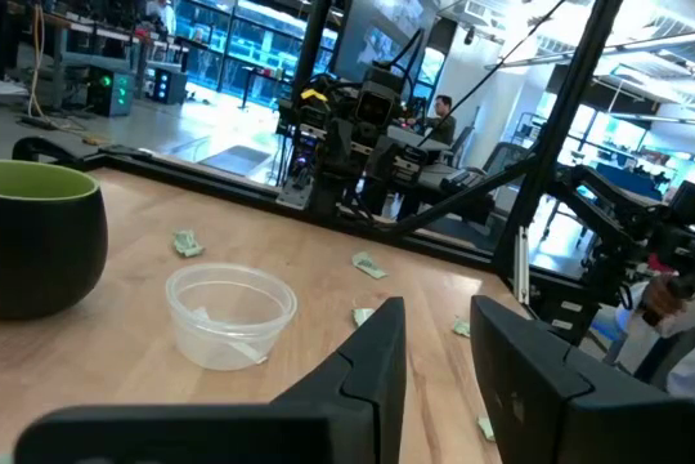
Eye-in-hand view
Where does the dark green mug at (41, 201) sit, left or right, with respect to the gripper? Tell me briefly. To center on the dark green mug at (41, 201), the arm must translate left.
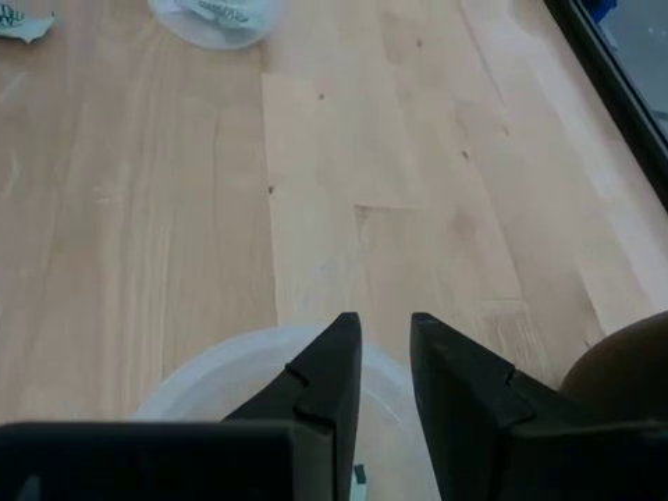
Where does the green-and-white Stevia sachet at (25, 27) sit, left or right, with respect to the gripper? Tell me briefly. To center on the green-and-white Stevia sachet at (25, 27), the arm must translate left.
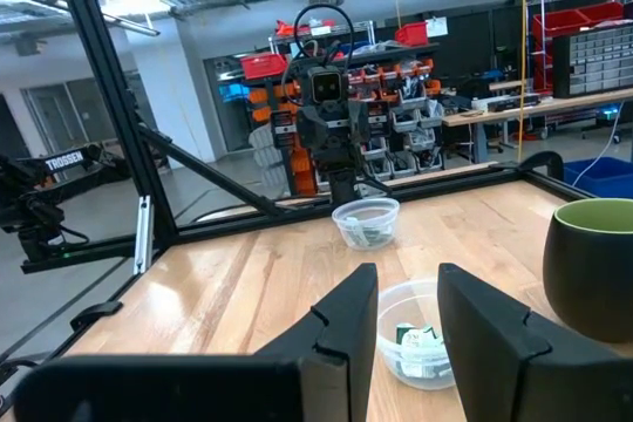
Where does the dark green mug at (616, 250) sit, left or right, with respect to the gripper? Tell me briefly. To center on the dark green mug at (616, 250), the arm must translate right.
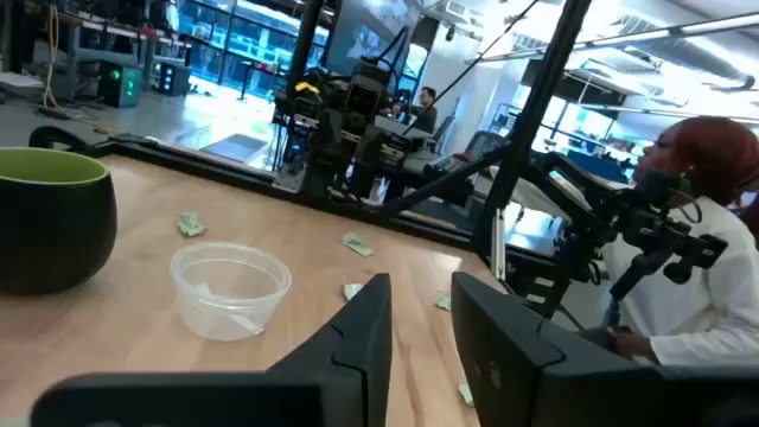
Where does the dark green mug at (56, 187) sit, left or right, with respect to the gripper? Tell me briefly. To center on the dark green mug at (56, 187), the arm must translate left.
